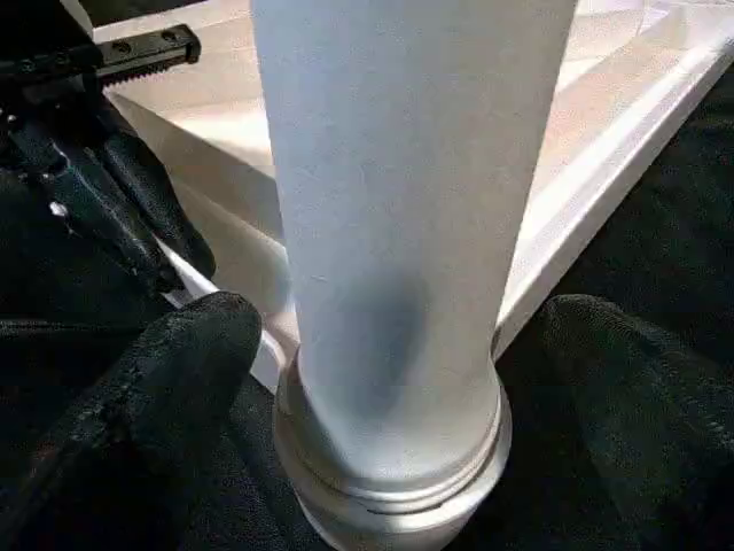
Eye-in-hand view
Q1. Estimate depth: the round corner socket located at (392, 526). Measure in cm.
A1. 10.7 cm

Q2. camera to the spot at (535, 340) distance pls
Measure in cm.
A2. 18.9 cm

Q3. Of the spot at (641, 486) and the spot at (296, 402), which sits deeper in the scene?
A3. the spot at (296, 402)

